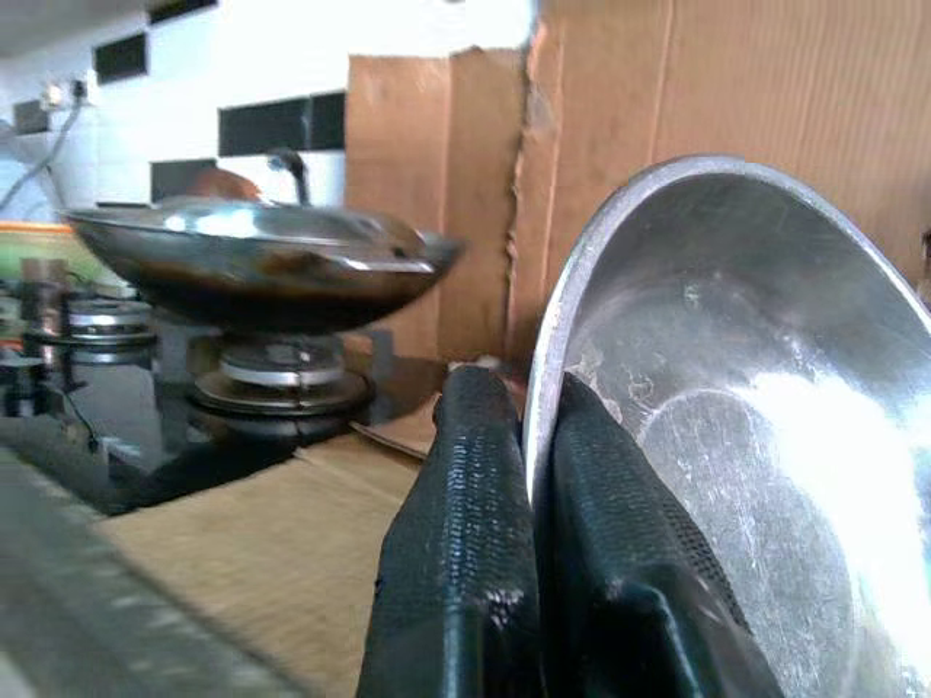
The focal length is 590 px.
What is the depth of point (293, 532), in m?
0.32
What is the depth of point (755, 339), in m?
0.16
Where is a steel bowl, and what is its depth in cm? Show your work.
Position in the image: (234, 265)
Endpoints: (93, 252), (435, 283)
Size in pixels = sqrt((435 - 93)^2 + (283 - 252)^2) = 343 px
Actual size ≈ 26.3 cm
Depth = focal length * actual size / size in pixels = 590 * 26.3 / 343 = 45.2 cm
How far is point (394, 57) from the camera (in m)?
0.76
